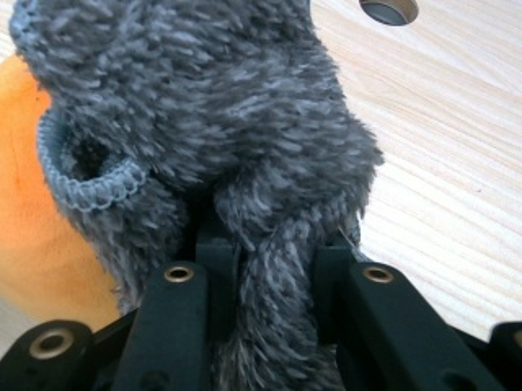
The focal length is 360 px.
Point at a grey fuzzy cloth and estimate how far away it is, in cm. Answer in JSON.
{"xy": [198, 109], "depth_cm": 7.0}
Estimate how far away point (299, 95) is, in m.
0.074
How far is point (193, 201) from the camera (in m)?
0.084
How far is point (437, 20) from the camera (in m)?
0.292
